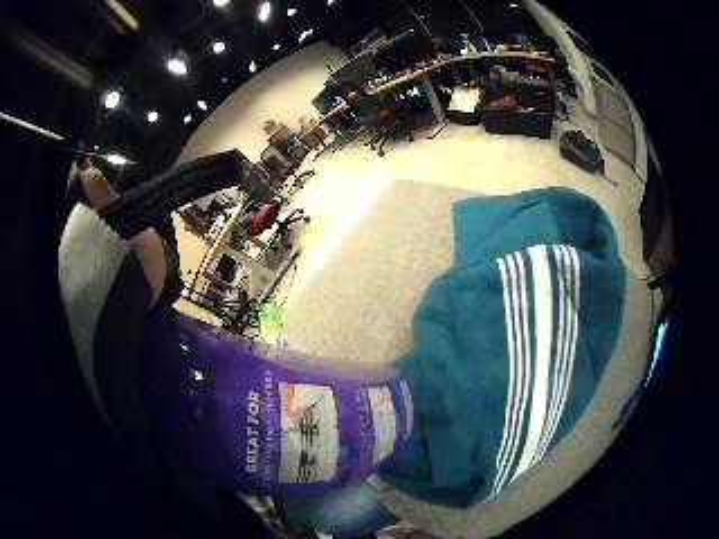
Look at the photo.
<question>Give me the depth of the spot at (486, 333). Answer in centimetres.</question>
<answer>11.9 cm</answer>
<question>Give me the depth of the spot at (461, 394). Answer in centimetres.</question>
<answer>10.3 cm</answer>
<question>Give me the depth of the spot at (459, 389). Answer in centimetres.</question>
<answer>10.7 cm</answer>
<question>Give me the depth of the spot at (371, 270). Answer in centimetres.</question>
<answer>28.9 cm</answer>
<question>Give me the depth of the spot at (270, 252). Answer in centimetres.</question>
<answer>208.6 cm</answer>
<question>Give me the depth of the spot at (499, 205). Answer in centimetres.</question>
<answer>20.0 cm</answer>
